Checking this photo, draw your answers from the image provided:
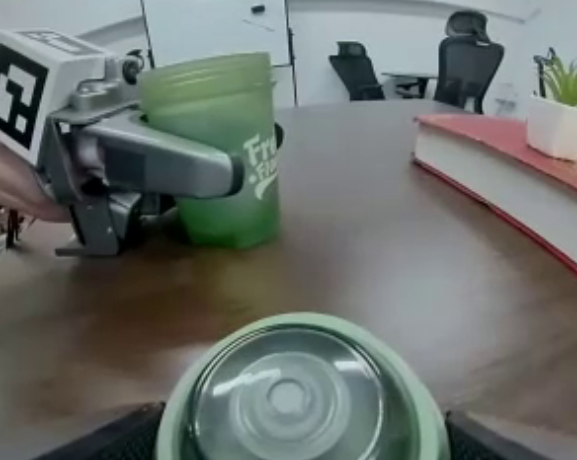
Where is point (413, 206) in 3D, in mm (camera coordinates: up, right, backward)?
(22, 107, -245)

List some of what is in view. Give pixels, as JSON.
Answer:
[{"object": "cup", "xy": [228, 103]}]

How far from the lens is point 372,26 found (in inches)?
106.58

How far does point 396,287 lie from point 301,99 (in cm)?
319.8

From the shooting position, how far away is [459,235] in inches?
7.89

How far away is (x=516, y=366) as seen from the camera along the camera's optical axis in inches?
4.14

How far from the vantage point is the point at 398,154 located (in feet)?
1.203

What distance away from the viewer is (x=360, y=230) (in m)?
0.217

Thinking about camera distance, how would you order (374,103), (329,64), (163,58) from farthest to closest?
(329,64) > (163,58) > (374,103)

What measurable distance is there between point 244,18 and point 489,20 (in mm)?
2666

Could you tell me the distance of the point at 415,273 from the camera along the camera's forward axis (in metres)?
0.169

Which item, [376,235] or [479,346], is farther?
[376,235]

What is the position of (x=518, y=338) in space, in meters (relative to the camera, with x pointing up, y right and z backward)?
(-0.051, 0.115, -0.118)

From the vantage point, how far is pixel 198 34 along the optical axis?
241.6 centimetres

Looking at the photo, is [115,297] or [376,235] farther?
[376,235]

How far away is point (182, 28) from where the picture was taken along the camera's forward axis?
2370mm

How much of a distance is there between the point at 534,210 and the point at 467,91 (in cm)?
204.8

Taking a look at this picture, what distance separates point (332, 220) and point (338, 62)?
3.008 meters
